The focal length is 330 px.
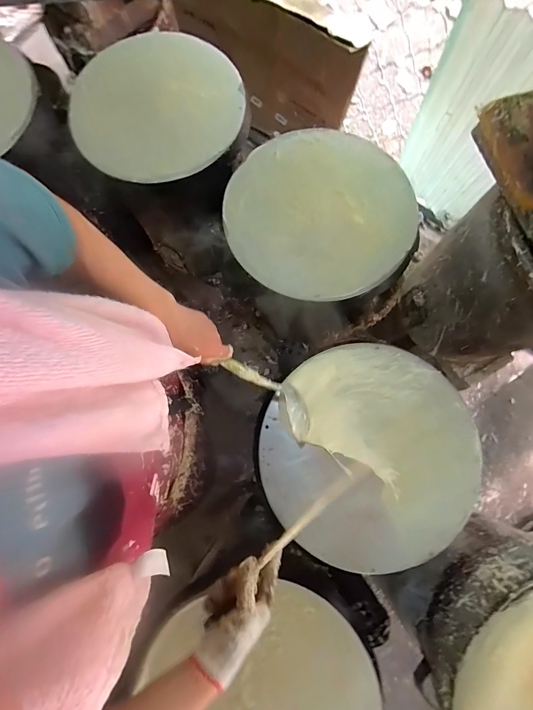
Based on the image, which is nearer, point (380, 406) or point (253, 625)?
point (253, 625)

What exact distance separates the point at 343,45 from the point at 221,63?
2.233 ft

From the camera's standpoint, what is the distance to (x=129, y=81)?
30.12 inches

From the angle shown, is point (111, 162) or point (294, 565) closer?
point (294, 565)

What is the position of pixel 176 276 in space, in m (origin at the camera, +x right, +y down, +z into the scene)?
(-0.411, -0.357, 1.497)

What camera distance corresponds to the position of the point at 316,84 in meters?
1.392

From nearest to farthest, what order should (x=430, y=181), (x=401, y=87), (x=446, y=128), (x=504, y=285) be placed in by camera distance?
(x=504, y=285)
(x=446, y=128)
(x=430, y=181)
(x=401, y=87)

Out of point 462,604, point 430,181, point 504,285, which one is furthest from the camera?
point 430,181

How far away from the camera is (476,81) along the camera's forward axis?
33.19 inches

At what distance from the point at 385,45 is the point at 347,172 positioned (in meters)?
2.047

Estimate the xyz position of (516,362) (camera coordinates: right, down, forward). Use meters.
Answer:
(1.108, 0.034, 1.454)

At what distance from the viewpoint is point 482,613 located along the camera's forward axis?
51.6 centimetres

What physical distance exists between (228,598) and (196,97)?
1.005m

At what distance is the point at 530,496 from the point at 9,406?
1.759 m

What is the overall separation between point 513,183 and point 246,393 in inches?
44.05

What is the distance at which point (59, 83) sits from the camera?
1.234m

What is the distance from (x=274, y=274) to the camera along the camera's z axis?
26.17 inches

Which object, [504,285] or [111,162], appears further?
[111,162]

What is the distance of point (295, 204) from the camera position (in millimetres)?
680

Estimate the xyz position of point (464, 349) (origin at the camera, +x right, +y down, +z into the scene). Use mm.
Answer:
(536, -16, 889)

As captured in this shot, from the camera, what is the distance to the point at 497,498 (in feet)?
4.436

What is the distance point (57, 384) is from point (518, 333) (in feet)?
2.792

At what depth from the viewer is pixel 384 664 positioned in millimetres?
1219
